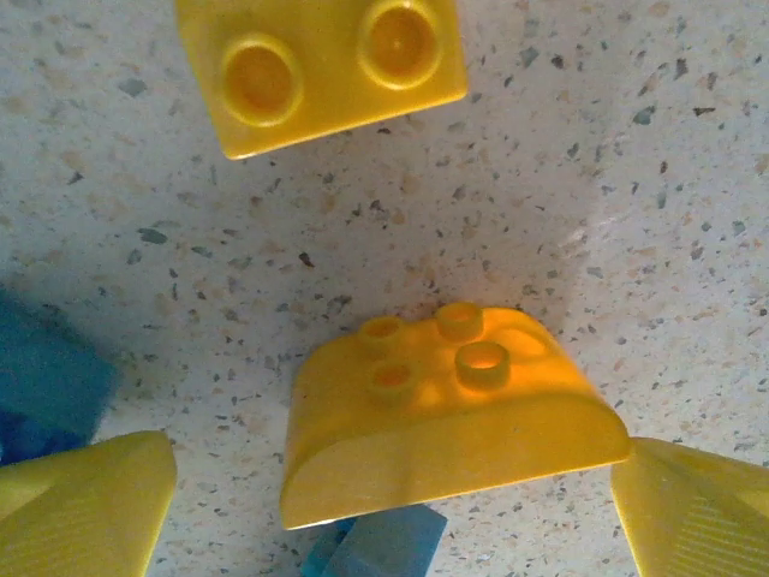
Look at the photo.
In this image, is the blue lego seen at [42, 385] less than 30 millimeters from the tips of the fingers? Nope.
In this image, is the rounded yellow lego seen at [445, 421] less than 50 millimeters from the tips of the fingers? Yep.
